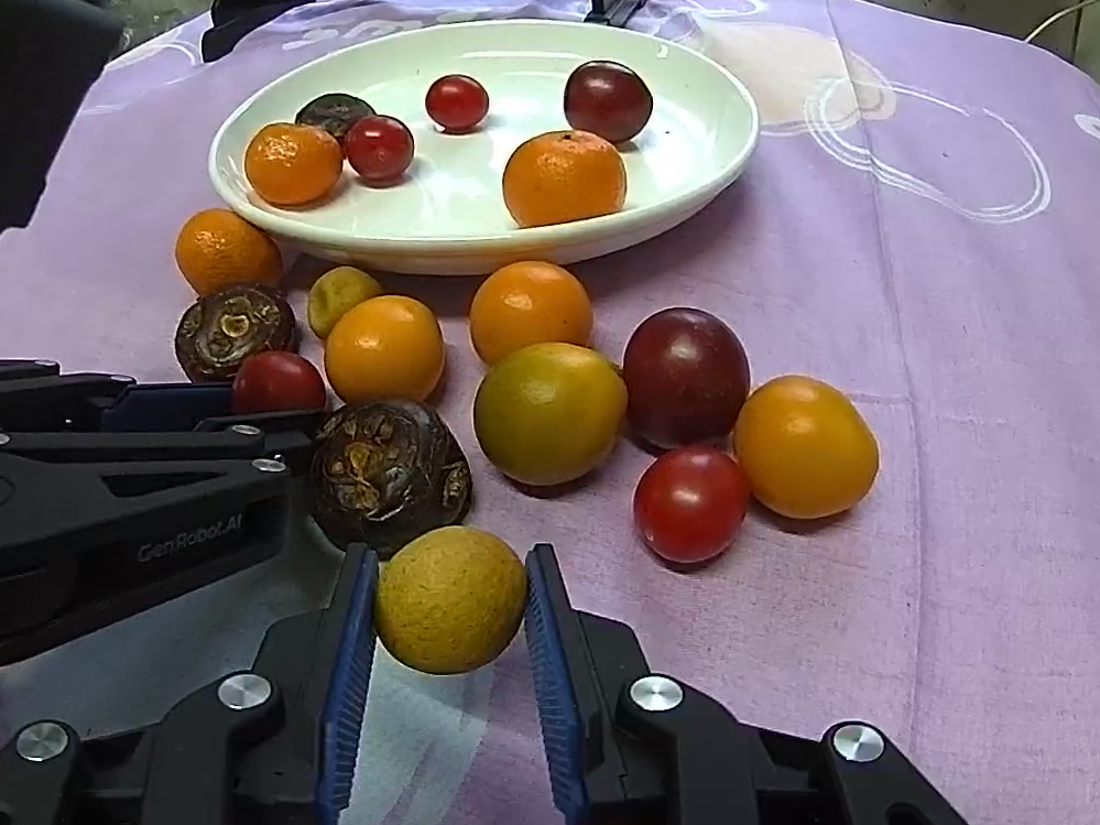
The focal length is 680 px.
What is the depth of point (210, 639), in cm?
16.5
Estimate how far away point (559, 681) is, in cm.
8.3
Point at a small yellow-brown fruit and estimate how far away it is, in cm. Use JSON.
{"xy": [448, 599], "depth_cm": 10.6}
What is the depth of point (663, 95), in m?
0.322
